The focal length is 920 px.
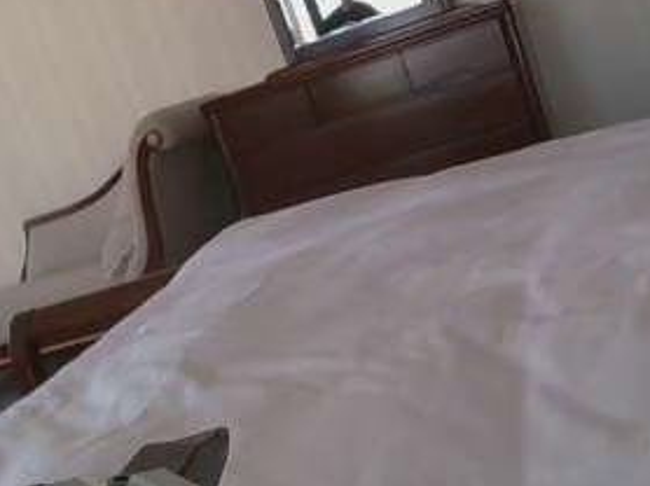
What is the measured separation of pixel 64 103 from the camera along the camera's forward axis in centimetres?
401.6

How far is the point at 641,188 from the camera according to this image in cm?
97.5

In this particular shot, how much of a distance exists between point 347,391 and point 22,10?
361.8 cm

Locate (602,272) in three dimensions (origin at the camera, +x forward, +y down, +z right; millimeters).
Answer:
(787, 26, 243)

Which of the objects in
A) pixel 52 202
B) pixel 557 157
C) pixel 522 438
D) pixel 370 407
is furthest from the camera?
pixel 52 202

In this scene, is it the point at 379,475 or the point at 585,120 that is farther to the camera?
the point at 585,120

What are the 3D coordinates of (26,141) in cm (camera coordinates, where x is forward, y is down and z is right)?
(411.2, -44.6, -129.6)

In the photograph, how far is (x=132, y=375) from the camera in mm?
1029

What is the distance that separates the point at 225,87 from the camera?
3807 mm

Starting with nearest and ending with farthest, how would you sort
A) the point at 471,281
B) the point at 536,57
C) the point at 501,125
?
the point at 471,281, the point at 501,125, the point at 536,57

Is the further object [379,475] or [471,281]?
[471,281]

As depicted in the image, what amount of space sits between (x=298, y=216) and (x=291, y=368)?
0.78 meters

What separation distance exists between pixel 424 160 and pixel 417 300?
230.8 cm

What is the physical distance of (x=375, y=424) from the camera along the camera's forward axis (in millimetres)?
676

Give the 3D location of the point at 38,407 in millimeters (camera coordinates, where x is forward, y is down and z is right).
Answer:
(1100, 193, -333)

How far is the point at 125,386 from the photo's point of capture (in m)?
1.00

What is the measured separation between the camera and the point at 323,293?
1063 mm

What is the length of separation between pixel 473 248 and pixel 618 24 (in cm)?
261.8

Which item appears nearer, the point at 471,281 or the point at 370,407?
the point at 370,407

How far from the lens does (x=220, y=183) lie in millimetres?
3710

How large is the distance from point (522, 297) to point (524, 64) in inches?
92.57

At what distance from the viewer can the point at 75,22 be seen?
390.1 centimetres

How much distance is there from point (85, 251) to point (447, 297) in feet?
10.89
